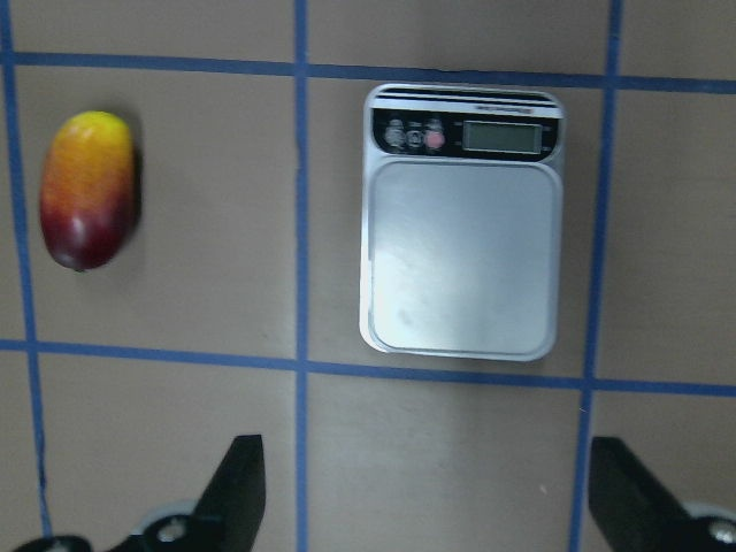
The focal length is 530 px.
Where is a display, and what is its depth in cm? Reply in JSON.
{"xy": [481, 137], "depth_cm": 39.6}
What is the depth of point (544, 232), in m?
0.415
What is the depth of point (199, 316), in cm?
45.5
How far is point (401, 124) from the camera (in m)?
0.395
